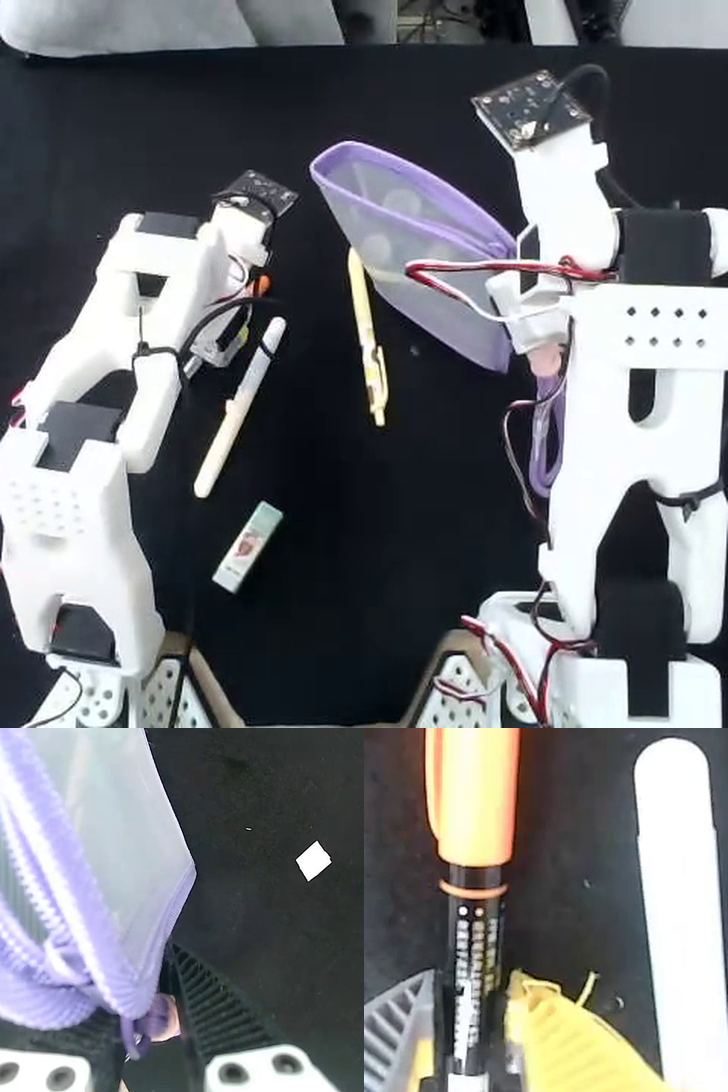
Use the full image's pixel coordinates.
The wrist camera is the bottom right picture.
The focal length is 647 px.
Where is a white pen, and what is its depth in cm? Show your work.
Pixel: (684, 898)
Edges: (649, 950), (722, 945)
Apparent size = sqrt((722 - 649)**2 + (950 - 945)**2) = 73 px
Actual size ~ 1.5 cm
Distance = focal length * actual size / apparent size = 647 * 1.5 / 73 = 13.3 cm
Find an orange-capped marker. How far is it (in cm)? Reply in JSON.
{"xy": [474, 741], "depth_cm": 11.6}
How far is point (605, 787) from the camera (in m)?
0.123
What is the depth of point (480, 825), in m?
0.121
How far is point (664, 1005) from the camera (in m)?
0.140
